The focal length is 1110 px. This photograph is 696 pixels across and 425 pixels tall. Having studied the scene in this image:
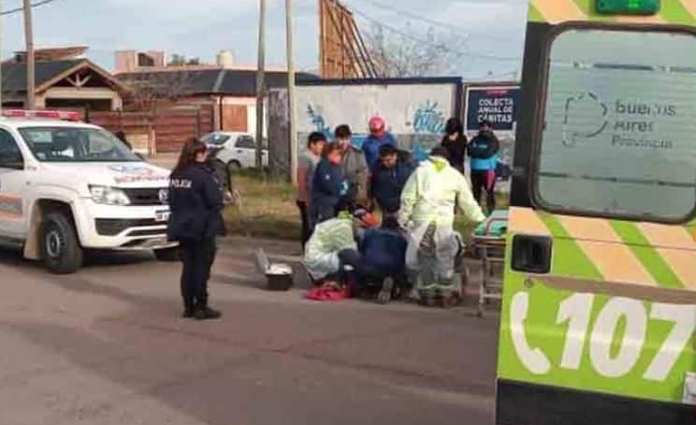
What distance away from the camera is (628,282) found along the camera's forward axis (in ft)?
14.7

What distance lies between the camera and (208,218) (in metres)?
9.85

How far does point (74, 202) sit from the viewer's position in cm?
1270

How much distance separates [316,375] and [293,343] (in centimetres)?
115

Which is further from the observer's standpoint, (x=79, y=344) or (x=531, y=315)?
(x=79, y=344)

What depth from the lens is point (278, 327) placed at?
32.1 ft

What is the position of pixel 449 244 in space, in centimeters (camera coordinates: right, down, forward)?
(97, 31, 1059)

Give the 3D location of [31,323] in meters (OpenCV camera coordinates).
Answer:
(-2.84, 0.99, 9.98)

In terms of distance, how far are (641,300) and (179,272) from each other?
932 cm

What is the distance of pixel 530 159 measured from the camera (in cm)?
460

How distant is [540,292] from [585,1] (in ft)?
3.96

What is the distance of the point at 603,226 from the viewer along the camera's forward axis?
4.49 metres

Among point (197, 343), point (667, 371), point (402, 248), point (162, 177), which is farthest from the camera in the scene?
point (162, 177)

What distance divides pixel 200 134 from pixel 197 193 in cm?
3698

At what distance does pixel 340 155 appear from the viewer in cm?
1277

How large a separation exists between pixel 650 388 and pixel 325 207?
8299mm

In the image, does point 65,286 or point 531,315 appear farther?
point 65,286

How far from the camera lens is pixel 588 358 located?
4.56m

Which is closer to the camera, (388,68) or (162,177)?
(162,177)

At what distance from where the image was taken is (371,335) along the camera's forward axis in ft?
31.0

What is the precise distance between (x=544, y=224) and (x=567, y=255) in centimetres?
16

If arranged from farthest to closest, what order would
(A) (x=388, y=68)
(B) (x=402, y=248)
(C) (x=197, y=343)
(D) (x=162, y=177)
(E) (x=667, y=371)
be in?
1. (A) (x=388, y=68)
2. (D) (x=162, y=177)
3. (B) (x=402, y=248)
4. (C) (x=197, y=343)
5. (E) (x=667, y=371)

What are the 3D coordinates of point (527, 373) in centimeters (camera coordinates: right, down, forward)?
(76, 68, 467)
